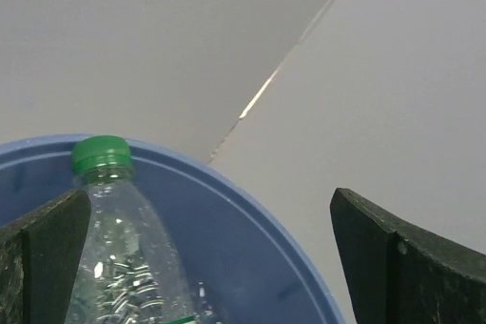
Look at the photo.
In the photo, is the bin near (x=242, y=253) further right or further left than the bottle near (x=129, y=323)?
right
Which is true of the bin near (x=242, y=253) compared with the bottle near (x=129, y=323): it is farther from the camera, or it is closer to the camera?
farther
